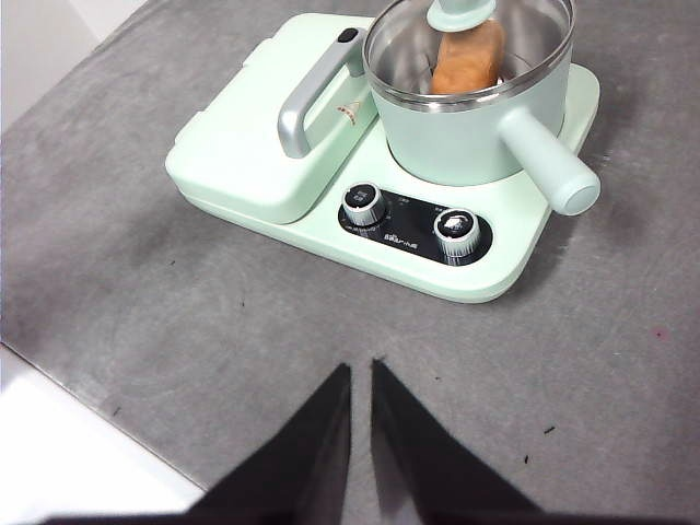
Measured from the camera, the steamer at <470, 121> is 34.9 cm away.
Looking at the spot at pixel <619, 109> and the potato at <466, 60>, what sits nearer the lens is the potato at <466, 60>.
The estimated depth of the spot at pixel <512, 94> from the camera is 33.6 cm.
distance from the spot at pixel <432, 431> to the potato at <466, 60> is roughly 34.3 cm
